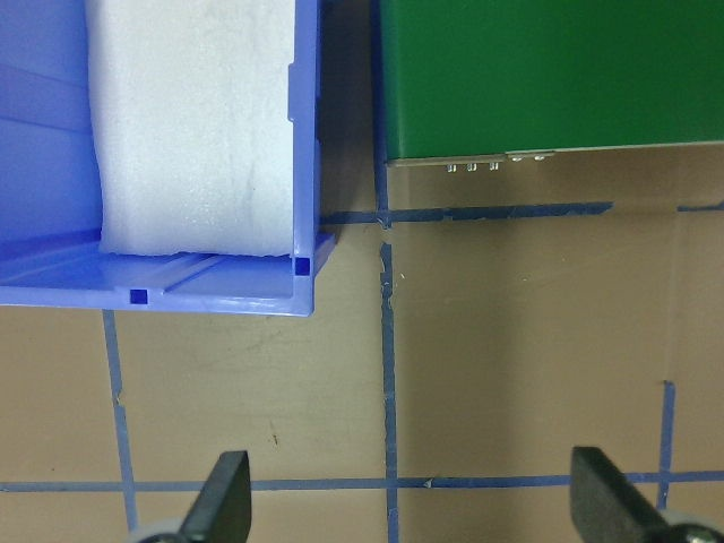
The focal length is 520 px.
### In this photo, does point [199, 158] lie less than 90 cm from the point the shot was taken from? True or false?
True

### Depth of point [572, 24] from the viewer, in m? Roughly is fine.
0.33 m

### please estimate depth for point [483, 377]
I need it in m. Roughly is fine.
0.45 m

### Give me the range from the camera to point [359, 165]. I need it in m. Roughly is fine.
0.42 m

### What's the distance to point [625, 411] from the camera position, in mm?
453 mm

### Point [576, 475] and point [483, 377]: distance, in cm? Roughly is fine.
32 cm

